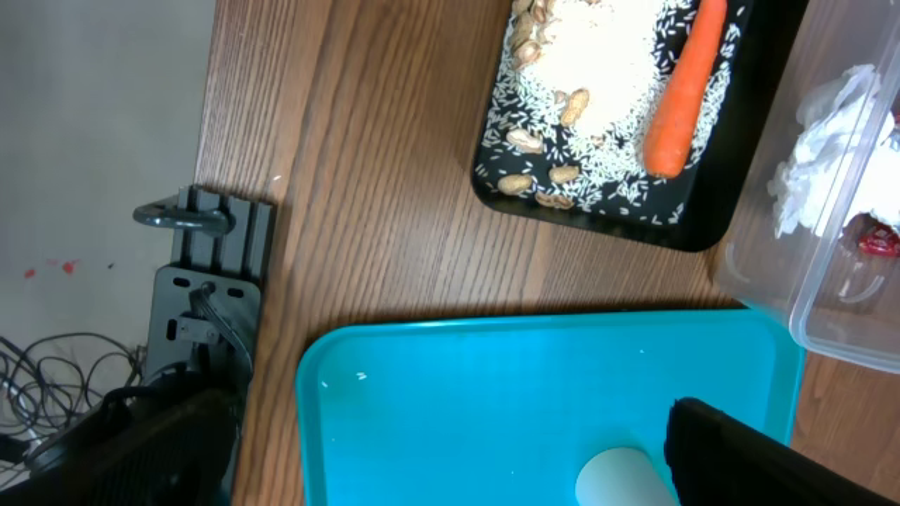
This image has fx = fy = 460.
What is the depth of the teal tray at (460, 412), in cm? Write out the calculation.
True span ≈ 41.6 cm
Edges: (300, 421), (796, 401)
Span in pixels = √((796 - 300)² + (421 - 401)²) = 496 px
Depth = focal length · true span / span in pixels = 460 · 41.6 / 496 = 38.6 cm
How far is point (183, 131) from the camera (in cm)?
104.6
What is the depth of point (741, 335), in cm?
38.2
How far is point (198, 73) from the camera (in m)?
1.02
